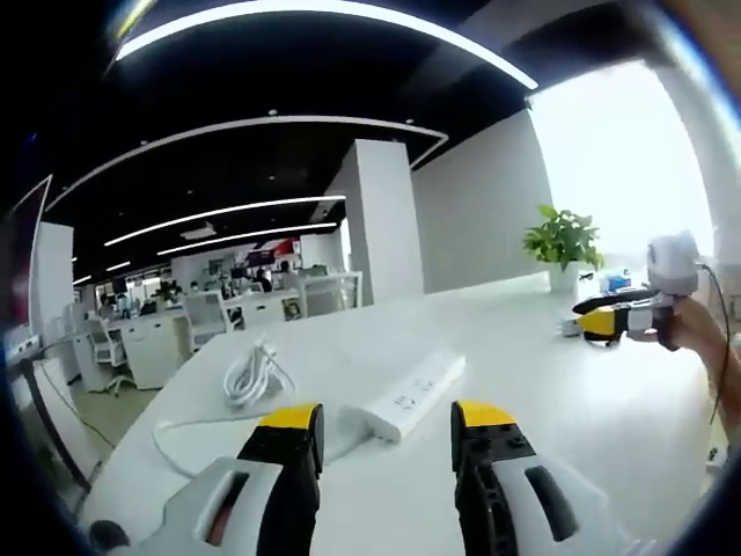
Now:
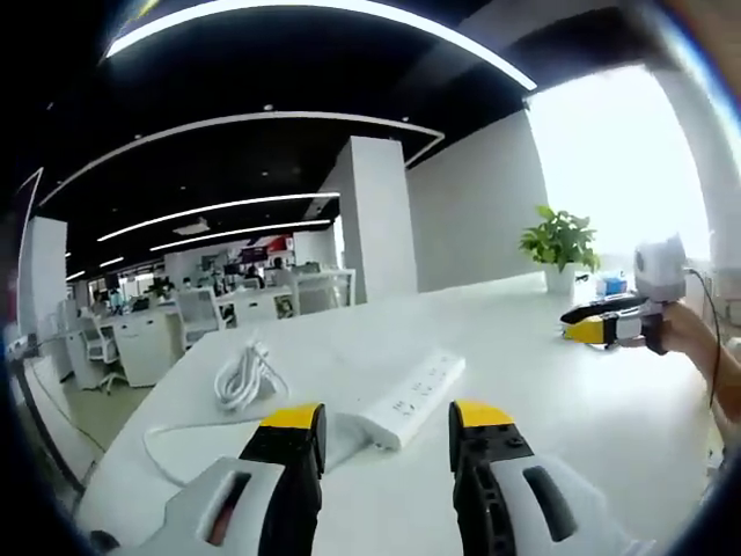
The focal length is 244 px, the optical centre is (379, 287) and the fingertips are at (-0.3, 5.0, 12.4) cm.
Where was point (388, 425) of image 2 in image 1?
[390, 418]
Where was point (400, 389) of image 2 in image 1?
[401, 385]
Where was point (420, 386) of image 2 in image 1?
[422, 382]
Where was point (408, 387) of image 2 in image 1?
[409, 383]
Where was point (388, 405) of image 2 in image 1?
[390, 400]
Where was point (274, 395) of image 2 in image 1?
[281, 392]
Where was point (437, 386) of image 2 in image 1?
[437, 381]
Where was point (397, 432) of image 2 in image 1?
[398, 425]
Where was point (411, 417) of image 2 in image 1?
[412, 411]
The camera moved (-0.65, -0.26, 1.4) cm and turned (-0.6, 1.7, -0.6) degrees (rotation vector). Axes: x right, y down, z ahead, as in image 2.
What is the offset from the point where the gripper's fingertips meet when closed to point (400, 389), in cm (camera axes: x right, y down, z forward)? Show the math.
Same point in image 1: (401, 385)
Lens distortion: small
With the camera's turn undone = (401, 385) rotated by (0.6, -1.7, 0.6) degrees = (393, 382)
Parallax in x = 393 - 400 = -7 px, too small to triangulate
Depth by eye ≈ 27.2 cm
Right of the camera ≈ 2.5 cm
Down from the camera ≈ 12.2 cm
From the fingertips = (right, down, depth) - fingertips = (2.5, 12.2, 27.2) - (-0.3, 5.0, 12.4) = (2.8, 7.2, 14.8) cm
Between the fingers? no
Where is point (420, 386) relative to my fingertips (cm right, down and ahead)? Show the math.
Same point in image 1: (422, 382)
Lens distortion: small
With the camera's turn undone = (422, 382) rotated by (0.6, -1.7, 0.6) degrees = (413, 379)
Parallax in x = 413 - 420 = -7 px, too small to triangulate
Depth by eye ≈ 28.6 cm
Right of the camera ≈ 5.3 cm
Down from the camera ≈ 12.5 cm
From the fingertips = (right, down, depth) - fingertips = (5.3, 12.5, 28.6) - (-0.3, 5.0, 12.4) = (5.6, 7.5, 16.2) cm
Between the fingers? no
